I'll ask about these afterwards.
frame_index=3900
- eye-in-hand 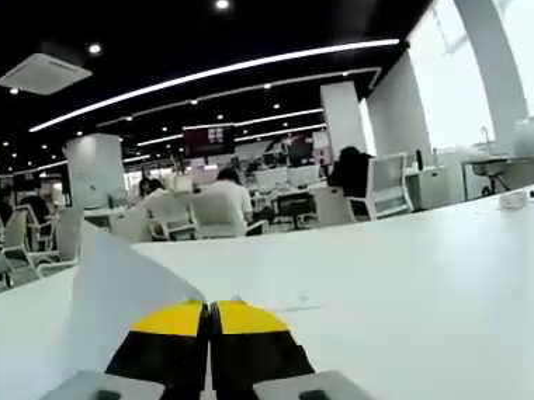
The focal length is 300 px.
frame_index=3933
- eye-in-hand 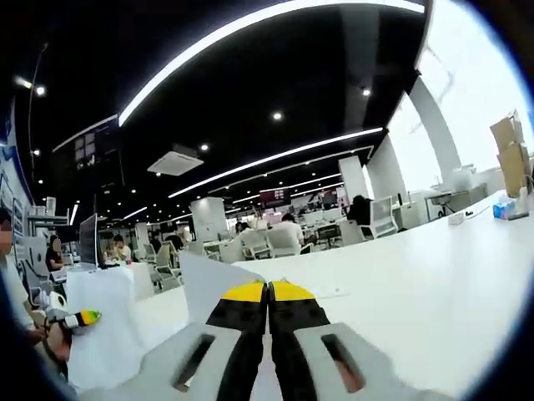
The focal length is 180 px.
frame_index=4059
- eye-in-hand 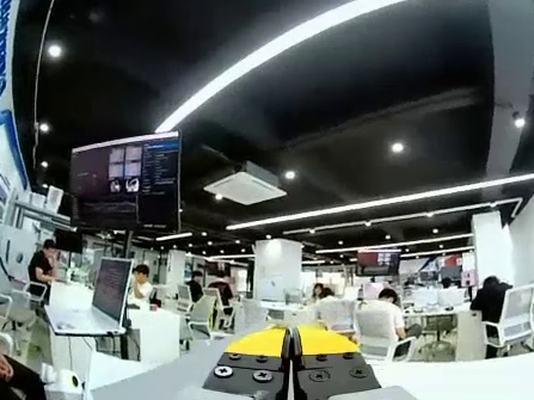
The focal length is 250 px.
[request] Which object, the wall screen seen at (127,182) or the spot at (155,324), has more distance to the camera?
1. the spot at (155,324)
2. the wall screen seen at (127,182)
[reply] 1.
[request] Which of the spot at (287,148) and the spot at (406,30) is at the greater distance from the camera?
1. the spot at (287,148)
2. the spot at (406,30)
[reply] 1.
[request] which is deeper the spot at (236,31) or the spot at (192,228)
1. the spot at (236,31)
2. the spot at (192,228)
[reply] 2.
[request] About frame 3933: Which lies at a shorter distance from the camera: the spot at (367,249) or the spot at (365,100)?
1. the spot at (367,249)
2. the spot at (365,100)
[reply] 1.
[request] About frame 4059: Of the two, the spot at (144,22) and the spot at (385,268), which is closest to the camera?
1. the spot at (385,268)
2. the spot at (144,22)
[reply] 2.
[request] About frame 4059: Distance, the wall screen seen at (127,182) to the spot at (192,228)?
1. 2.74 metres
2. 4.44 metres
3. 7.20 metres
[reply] 2.
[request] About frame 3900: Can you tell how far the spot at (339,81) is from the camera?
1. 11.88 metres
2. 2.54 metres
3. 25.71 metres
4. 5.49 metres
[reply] 4.
